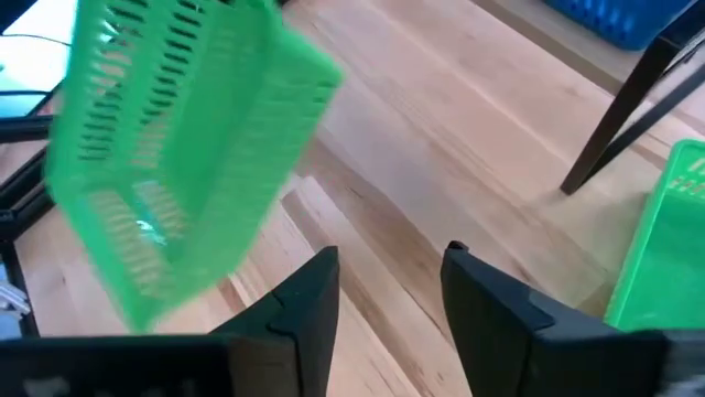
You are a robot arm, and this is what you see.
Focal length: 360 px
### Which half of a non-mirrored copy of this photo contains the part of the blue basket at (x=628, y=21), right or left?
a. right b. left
a.

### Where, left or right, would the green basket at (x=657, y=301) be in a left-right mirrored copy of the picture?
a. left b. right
a.

